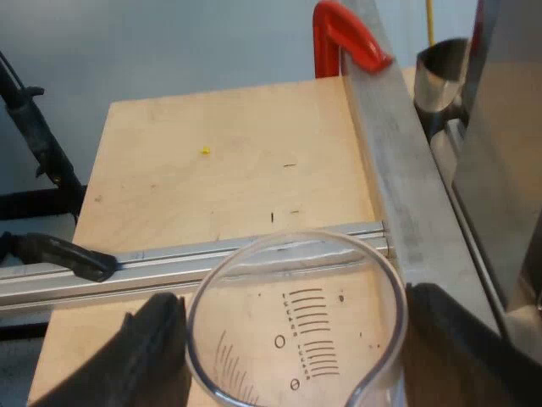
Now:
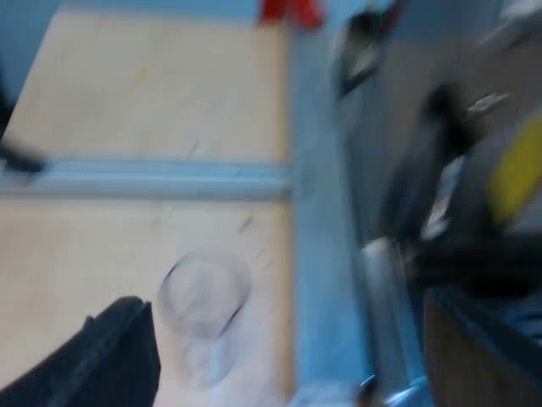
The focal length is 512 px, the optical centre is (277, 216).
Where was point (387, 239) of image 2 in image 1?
[529, 301]
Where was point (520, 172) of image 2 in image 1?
out of view
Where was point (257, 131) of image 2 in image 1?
[336, 191]
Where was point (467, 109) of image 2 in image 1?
out of view
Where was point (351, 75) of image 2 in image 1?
[436, 111]
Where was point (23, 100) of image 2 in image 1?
[88, 200]
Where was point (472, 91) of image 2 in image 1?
out of view
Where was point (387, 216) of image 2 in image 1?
[526, 273]
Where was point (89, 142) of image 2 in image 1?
[159, 233]
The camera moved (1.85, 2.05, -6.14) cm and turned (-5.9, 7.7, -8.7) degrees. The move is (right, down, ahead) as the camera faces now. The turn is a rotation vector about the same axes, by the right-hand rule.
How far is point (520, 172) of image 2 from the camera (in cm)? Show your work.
Match in image 1: out of view, so can't triangulate
Depth ≈ 22.3 cm
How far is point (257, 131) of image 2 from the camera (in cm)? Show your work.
Match in image 1: (336, 191)
Lens distortion: small
Corrected for the turn = (336, 191) rotated by (5.9, -7.7, 8.7) degrees = (274, 142)
Shift in x = 274 - 257 = 17 px
Pixels from centre = 274 - 277 = -3 px
Depth = (focal length * move right - pixels from centre * move ahead) / shift = (512 * 1.85 - (-3) * (-6.14)) / 17 = (947.2 - 18.42) / 17 = 928.78 / 17 = 54.6 cm
